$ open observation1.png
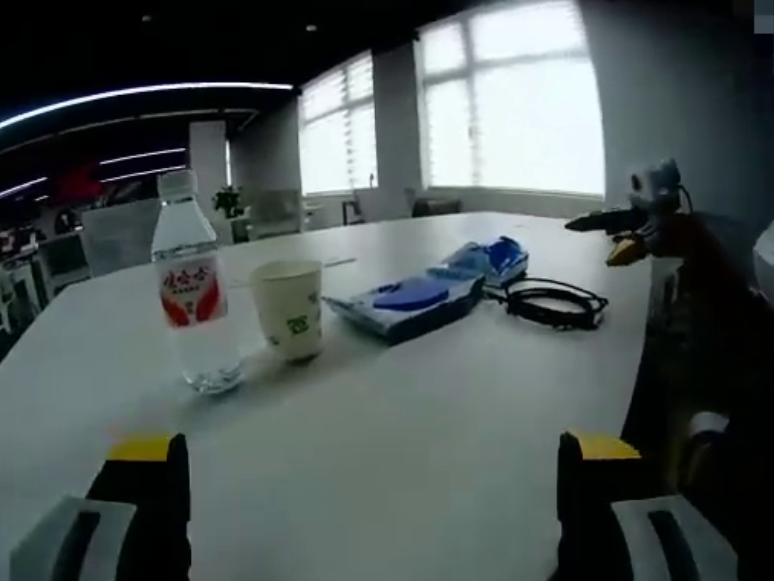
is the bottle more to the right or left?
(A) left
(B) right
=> (A) left
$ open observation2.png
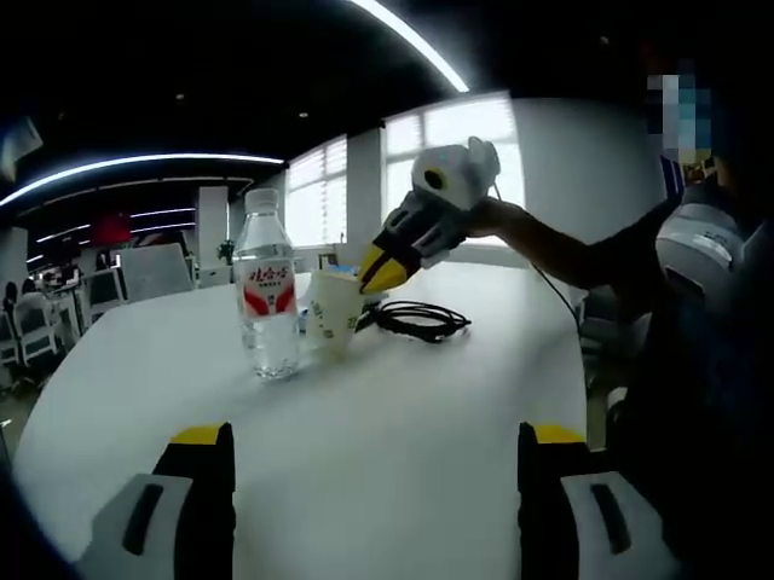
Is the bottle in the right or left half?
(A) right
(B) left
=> (B) left
